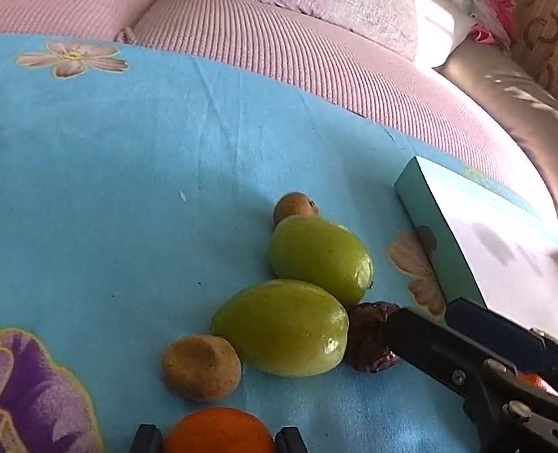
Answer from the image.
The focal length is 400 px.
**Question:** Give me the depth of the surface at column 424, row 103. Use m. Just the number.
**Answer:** 0.537

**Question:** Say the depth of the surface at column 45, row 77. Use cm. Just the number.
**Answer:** 24.0

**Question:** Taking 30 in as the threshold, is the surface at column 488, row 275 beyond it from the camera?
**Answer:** nope

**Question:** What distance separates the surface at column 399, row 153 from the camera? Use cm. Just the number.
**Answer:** 36.5

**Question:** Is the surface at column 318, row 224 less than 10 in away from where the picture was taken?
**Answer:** yep

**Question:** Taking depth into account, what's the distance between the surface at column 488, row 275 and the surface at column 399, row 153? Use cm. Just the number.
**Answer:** 13.9

